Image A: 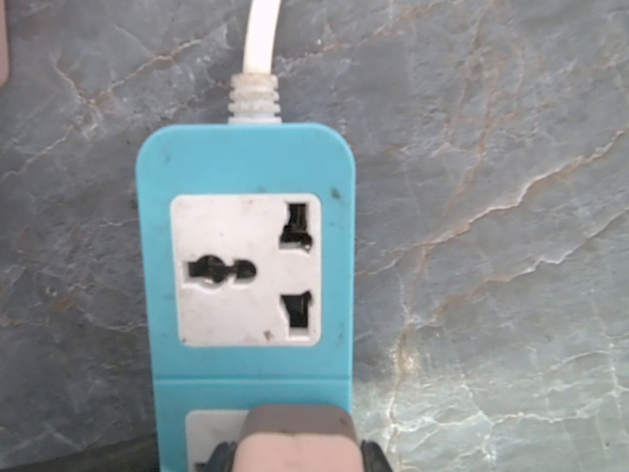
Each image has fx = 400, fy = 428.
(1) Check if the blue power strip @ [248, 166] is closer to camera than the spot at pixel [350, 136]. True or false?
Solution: true
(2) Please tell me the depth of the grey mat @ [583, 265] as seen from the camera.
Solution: 12.7 cm
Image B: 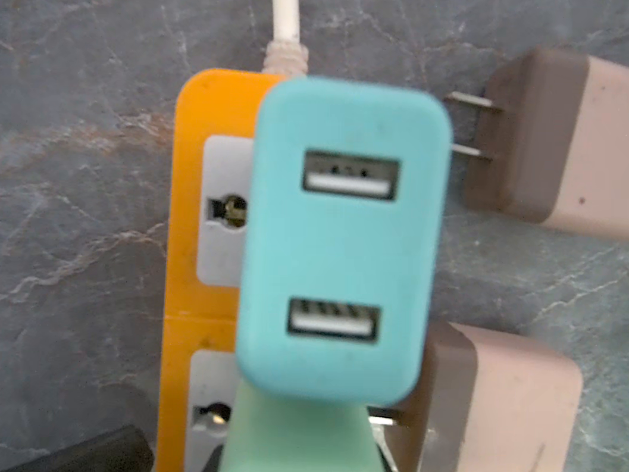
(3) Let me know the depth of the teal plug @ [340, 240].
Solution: 5.2 cm
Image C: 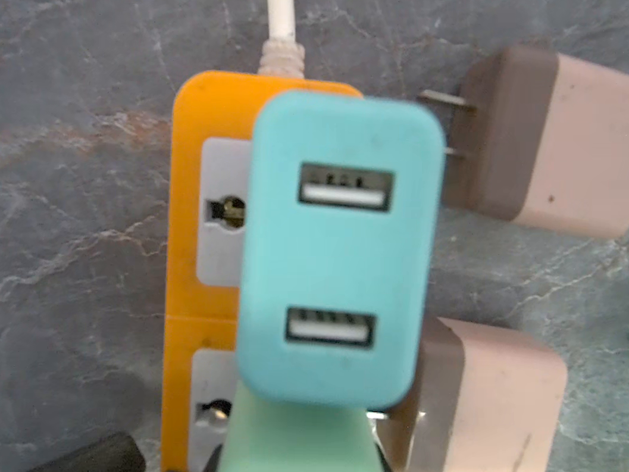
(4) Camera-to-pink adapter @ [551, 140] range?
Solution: 10.4 cm
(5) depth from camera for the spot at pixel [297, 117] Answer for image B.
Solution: 5.0 cm
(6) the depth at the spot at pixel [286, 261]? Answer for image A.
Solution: 9.1 cm
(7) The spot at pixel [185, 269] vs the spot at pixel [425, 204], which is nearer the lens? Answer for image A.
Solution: the spot at pixel [185, 269]
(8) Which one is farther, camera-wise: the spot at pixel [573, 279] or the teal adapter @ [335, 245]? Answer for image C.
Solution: the spot at pixel [573, 279]
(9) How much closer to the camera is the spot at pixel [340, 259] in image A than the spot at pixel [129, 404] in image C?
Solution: 4.2 cm
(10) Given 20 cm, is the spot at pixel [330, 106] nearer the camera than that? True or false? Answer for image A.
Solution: true
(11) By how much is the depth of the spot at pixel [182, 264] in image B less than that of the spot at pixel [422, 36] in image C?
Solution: 2.9 cm
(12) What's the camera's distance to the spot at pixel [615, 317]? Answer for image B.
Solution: 14.0 cm
